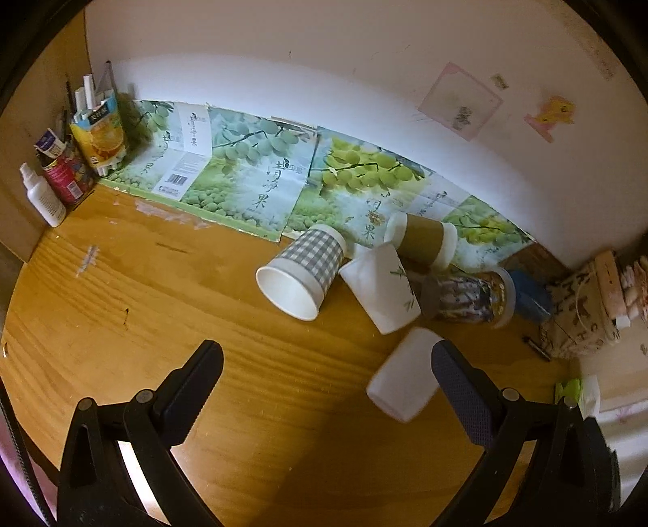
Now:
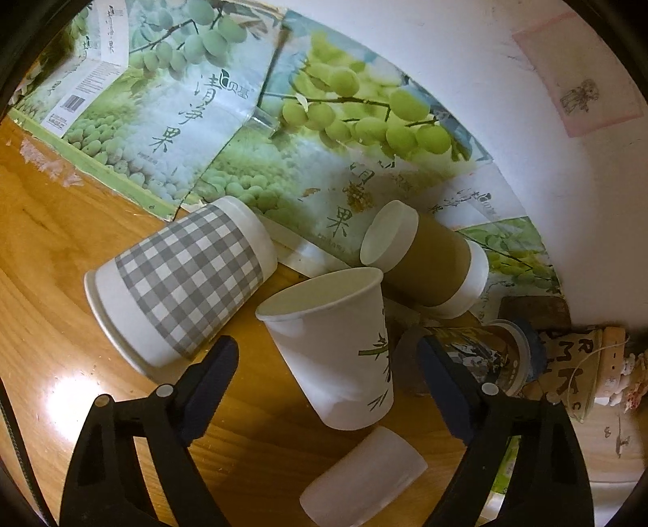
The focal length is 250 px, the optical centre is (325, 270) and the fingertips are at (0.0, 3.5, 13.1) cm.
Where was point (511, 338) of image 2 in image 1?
[496, 274]
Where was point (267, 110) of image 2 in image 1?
[313, 178]
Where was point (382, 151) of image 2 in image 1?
[380, 188]
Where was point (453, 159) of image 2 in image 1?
[417, 180]
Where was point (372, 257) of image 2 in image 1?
[389, 242]
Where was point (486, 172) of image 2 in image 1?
[436, 180]
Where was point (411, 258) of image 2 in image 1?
[408, 236]
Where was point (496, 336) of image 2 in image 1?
[482, 274]
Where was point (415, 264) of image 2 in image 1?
[412, 241]
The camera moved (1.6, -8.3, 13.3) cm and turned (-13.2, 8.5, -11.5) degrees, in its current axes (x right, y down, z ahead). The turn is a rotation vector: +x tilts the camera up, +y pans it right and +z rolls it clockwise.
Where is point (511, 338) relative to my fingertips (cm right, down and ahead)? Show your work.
Match in image 1: (496, 274)
Lens distortion: too large to triangulate
Estimated depth ~ 17.2 cm
Right of the camera ~ 16.8 cm
Down from the camera ~ 6.1 cm
From the fingertips = (right, down, depth) - fingertips = (16.8, 6.1, 17.2) - (0.0, 3.5, 13.1) = (16.8, 2.6, 4.1) cm
Between the fingers? no
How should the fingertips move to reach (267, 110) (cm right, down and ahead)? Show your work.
Match in image 1: (313, 178)
Lens distortion: too large to triangulate
Estimated depth ~ 16.1 cm
Right of the camera ~ -4.5 cm
Down from the camera ~ -12.4 cm
From the fingertips = (right, down, depth) - fingertips = (-4.5, -12.4, 16.1) - (0.0, 3.5, 13.1) = (-4.5, -15.9, 3.0) cm
Between the fingers? no
